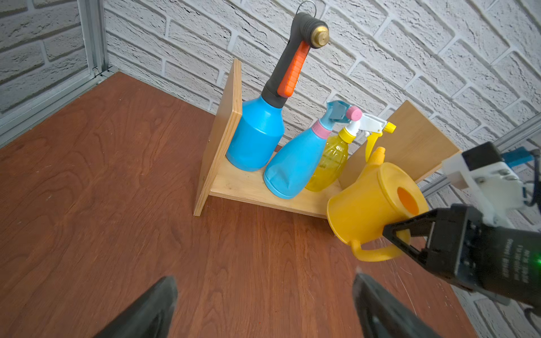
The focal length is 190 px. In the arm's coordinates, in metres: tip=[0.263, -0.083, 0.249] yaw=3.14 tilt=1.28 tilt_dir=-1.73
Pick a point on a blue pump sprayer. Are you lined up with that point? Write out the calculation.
Blue pump sprayer: at (292, 167)
Going straight down, the gripper lands at: (183, 337)
Offset right in the image: about 0.098 m
Offset up in the image: about 0.210 m
Image right, in the arm's axes = (cos(yaw), sin(yaw)) = (cos(3.14), sin(3.14)) = (-1.000, 0.002)
Image up, in the arm's axes = (-sin(yaw), cos(yaw)) = (-0.002, -1.000)
Move = offset right * image right + offset up * image up = 0.098 * (-1.000, 0.002) + 0.210 * (-0.002, -1.000) = (-0.098, -0.210) m
New position = tip + move = (0.263, -0.083) + (-0.098, -0.210) = (0.165, -0.293) m
Distance to move = sqrt((-0.098)^2 + (-0.210)^2) = 0.232 m
Lined up (within 0.02 m)? 0.232 >= 0.02, so no
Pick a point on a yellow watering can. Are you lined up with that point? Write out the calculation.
Yellow watering can: at (384, 198)
Going straight down, the gripper lands at: (183, 337)
Offset right in the image: about 0.197 m
Offset up in the image: about 0.131 m
Image right, in the arm's axes = (cos(yaw), sin(yaw)) = (cos(3.14), sin(3.14)) = (-1.000, 0.002)
Image up, in the arm's axes = (-sin(yaw), cos(yaw)) = (-0.002, -1.000)
Move = offset right * image right + offset up * image up = 0.197 * (-1.000, 0.002) + 0.131 * (-0.002, -1.000) = (-0.197, -0.131) m
New position = tip + move = (0.263, -0.083) + (-0.197, -0.131) = (0.066, -0.214) m
Distance to move = sqrt((-0.197)^2 + (-0.131)^2) = 0.237 m
Lined up (within 0.02 m)? 0.237 >= 0.02, so no
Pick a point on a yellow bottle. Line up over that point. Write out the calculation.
Yellow bottle: at (333, 161)
Going straight down, the gripper lands at: (183, 337)
Offset right in the image: about 0.189 m
Offset up in the image: about 0.251 m
Image right, in the arm's axes = (cos(yaw), sin(yaw)) = (cos(3.14), sin(3.14)) = (-1.000, 0.002)
Image up, in the arm's axes = (-sin(yaw), cos(yaw)) = (-0.002, -1.000)
Move = offset right * image right + offset up * image up = 0.189 * (-1.000, 0.002) + 0.251 * (-0.002, -1.000) = (-0.190, -0.251) m
New position = tip + move = (0.263, -0.083) + (-0.190, -0.251) = (0.073, -0.334) m
Distance to move = sqrt((-0.190)^2 + (-0.251)^2) = 0.315 m
Lined up to begin with (within 0.02 m)? 0.315 >= 0.02, so no
